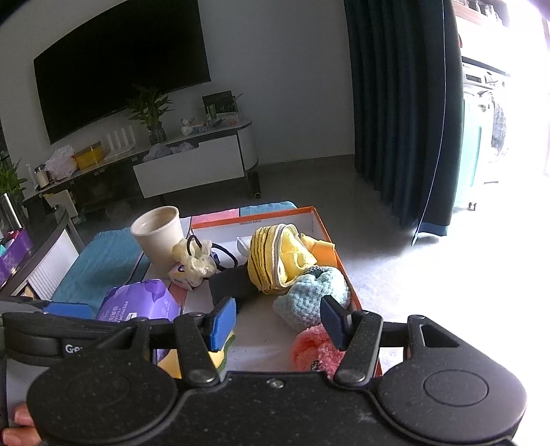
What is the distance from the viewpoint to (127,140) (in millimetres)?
1381

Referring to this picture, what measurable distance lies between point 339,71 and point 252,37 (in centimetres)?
57.4

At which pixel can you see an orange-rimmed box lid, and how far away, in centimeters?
(261,220), 43.5 centimeters

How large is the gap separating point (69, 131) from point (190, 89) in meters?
0.956

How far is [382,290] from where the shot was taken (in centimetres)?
80.0

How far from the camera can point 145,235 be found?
334 mm

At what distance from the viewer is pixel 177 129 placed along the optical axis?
1.429 m

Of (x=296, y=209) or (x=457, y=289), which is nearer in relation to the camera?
(x=296, y=209)

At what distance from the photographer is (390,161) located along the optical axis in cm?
104.8

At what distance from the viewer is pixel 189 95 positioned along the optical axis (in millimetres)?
1315

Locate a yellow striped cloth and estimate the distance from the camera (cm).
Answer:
(272, 261), 29.8 cm

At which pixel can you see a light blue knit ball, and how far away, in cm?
(313, 295), 25.8 cm

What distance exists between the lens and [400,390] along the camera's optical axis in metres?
0.047

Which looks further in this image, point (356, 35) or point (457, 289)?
point (356, 35)

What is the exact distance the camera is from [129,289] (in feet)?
0.906

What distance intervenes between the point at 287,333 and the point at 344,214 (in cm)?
97.9

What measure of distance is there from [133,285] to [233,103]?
1353 mm

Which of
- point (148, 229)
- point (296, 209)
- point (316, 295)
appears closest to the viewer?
point (316, 295)

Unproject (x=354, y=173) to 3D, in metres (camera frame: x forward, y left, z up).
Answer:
(1.513, -0.486, 0.417)

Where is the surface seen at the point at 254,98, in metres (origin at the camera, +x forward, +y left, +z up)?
(1.383, 0.132, 0.864)

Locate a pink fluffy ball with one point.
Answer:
[313, 353]
